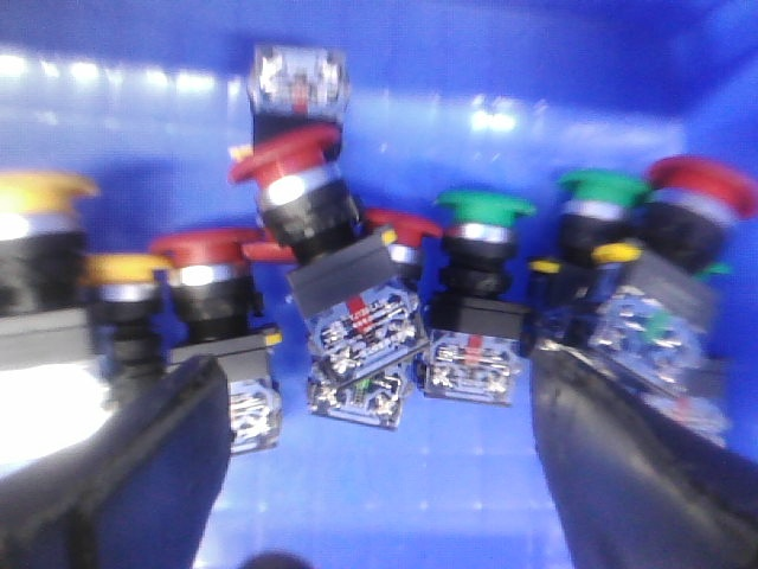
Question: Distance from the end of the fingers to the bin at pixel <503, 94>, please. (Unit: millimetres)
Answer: 180

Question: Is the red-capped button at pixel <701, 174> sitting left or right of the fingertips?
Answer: right

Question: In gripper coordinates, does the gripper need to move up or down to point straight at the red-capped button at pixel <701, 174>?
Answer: up

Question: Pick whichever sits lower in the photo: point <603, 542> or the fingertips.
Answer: point <603, 542>

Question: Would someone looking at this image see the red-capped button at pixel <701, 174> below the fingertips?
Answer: no

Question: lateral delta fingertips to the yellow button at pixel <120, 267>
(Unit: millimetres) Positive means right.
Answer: -82

